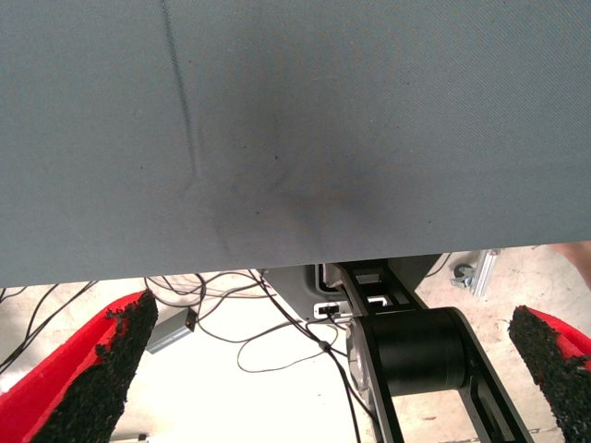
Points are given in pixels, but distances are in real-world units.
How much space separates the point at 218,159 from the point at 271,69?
0.182ft

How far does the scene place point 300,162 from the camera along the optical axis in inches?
8.09

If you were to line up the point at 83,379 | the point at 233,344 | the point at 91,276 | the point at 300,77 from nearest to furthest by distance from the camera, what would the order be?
the point at 83,379 → the point at 300,77 → the point at 91,276 → the point at 233,344

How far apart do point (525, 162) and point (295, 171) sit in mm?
144

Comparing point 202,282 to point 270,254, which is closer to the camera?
point 270,254

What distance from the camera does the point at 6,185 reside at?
194mm

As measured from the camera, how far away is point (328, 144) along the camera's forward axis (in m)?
0.202

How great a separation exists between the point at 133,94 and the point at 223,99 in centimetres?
4.4

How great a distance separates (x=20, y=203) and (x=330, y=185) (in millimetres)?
176

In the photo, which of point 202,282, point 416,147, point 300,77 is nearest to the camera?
point 300,77

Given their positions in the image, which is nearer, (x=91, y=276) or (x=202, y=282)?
(x=91, y=276)

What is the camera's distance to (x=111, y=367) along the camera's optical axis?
0.072 meters

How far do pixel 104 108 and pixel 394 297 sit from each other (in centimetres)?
65.7

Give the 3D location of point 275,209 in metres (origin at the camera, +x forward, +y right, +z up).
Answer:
(0.219, -0.016, 0.010)

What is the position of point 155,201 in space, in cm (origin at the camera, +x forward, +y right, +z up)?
(20.8, -8.5, 1.4)

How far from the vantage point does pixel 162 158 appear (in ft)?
0.641

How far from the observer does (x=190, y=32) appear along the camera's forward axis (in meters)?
0.166

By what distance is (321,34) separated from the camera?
173mm

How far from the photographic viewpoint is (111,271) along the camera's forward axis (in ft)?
0.750

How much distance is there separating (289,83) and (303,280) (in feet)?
2.617

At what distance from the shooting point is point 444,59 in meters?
0.185

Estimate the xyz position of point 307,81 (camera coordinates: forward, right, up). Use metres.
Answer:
(0.183, 0.003, 0.074)

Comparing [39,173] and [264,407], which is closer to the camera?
[39,173]
